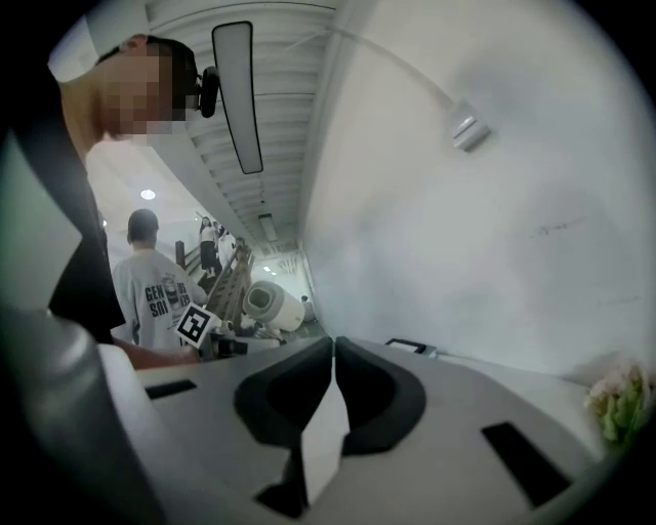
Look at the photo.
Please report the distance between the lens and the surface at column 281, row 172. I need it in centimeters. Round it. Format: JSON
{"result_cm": 185}
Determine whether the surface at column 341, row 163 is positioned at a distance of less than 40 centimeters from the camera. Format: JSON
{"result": false}
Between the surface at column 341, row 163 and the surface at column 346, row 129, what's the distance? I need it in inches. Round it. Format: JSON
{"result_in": 8}
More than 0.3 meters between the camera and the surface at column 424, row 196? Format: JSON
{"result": true}
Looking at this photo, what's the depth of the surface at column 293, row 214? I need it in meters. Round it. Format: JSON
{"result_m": 3.17}
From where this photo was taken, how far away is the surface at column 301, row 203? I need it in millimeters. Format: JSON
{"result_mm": 2459}
